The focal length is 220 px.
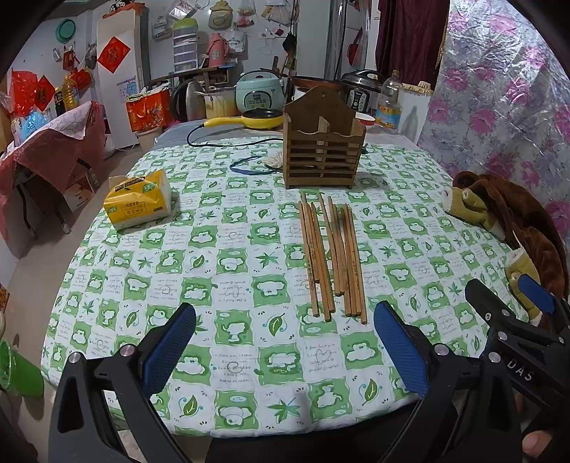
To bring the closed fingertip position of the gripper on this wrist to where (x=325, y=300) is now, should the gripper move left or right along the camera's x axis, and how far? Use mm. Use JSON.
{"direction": "right", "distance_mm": 49}

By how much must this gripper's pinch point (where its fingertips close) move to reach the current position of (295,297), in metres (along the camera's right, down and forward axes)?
(0.012, 0.033, 0.132)

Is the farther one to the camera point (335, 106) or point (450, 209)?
point (450, 209)

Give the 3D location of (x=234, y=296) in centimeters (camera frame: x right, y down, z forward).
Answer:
(-6.3, 6.6, 25.8)

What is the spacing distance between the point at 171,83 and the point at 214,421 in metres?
2.395

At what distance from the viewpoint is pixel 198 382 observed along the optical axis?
0.181 meters

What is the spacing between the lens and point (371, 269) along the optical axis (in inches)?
11.64

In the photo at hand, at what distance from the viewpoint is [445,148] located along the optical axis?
0.628 m

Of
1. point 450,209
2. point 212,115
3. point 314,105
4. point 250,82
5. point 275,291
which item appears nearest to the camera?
point 275,291

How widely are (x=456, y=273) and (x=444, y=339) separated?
13.4cm

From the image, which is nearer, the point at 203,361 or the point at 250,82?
the point at 203,361

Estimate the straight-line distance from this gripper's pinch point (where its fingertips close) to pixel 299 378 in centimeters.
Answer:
12.3

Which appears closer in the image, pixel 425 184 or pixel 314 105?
pixel 314 105

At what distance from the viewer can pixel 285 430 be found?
15.3 cm

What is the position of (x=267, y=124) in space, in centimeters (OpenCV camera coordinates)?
(-6.5, -39.6, 66.0)

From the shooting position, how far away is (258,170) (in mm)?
458

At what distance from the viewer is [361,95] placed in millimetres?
798

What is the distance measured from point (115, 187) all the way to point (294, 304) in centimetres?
35.4

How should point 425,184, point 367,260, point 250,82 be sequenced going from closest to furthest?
point 367,260 < point 425,184 < point 250,82

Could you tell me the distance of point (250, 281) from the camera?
10.83 inches

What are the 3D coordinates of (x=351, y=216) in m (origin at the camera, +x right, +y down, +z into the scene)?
(0.113, -0.045, 0.368)

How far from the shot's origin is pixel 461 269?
0.293 meters

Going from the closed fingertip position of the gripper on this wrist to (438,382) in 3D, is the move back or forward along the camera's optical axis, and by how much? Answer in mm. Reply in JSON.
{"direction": "back", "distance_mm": 80}

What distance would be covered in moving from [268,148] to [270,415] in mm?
569

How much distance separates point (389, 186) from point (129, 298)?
537mm

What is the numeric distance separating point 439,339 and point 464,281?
13.3 centimetres

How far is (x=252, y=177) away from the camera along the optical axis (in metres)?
0.438
